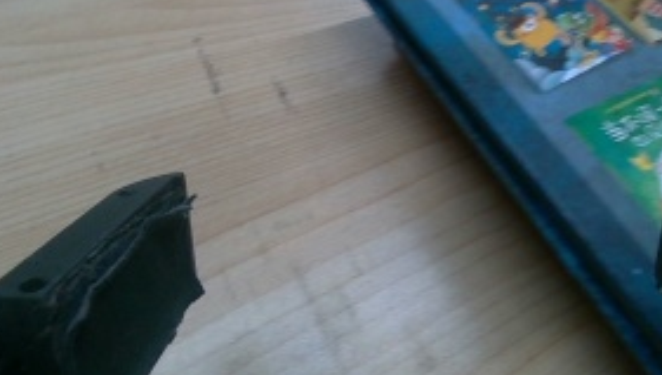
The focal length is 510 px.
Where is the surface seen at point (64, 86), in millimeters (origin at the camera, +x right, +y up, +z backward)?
(-92, 35, -182)

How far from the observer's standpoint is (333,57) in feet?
0.641

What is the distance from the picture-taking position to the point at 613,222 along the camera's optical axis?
0.376ft

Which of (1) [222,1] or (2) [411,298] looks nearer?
(2) [411,298]

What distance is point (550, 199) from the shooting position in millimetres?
118

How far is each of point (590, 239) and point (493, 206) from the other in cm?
5.3

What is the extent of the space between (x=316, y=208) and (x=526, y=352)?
74 mm

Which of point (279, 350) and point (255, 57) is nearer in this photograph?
point (279, 350)

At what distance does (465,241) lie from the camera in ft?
0.520

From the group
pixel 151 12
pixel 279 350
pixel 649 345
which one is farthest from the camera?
pixel 151 12

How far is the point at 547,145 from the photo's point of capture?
0.125 meters

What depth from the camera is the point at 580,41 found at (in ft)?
0.475

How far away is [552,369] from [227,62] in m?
0.149

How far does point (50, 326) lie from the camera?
60mm

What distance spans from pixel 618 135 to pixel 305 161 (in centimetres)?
9.4

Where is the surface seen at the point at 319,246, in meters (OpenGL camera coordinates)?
(-0.003, -0.018, -0.156)

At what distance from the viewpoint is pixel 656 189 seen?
119 mm

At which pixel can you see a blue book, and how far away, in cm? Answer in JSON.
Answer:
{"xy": [625, 57], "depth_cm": 14.2}
